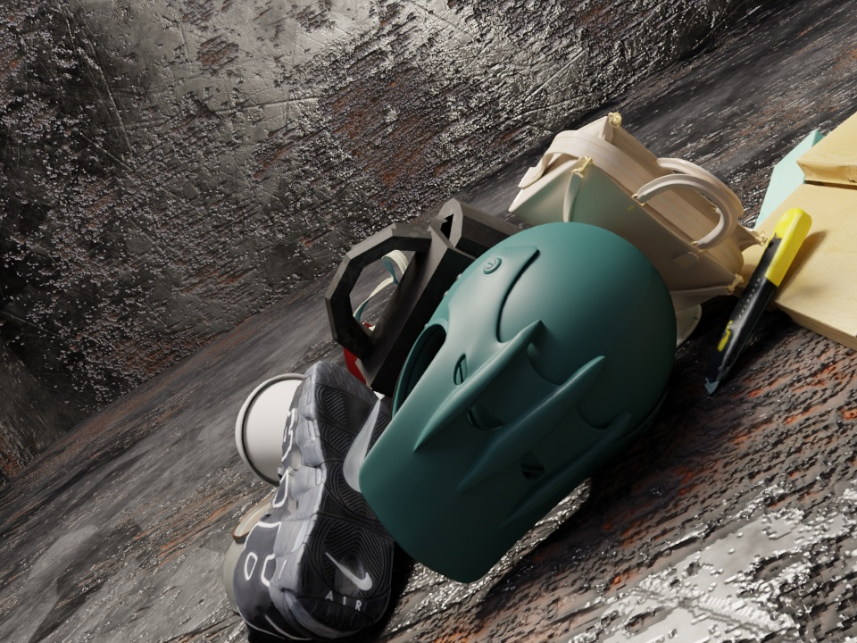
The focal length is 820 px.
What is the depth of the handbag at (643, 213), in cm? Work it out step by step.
Edges: (532, 166), (739, 281)
True size parallel to the image plane ~ 19.6 cm
Size in pixels = sqrt((739 - 532)**2 + (281 - 166)**2) = 237 px
Depth = focal length * true size / size in pixels = 820 * 19.6 / 237 = 67.8 cm
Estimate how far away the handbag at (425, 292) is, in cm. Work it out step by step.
Edges: (489, 214), (362, 380)
True size parallel to the image plane ~ 19.4 cm
Size in pixels = sqrt((489 - 362)**2 + (380 - 214)**2) = 209 px
Depth = focal length * true size / size in pixels = 820 * 19.4 / 209 = 76.1 cm
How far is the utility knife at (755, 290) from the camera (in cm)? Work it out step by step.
Edges: (802, 209), (709, 394)
True size parallel to the image plane ~ 16.3 cm
Size in pixels = sqrt((802 - 709)**2 + (394 - 209)**2) = 207 px
Depth = focal length * true size / size in pixels = 820 * 16.3 / 207 = 64.6 cm
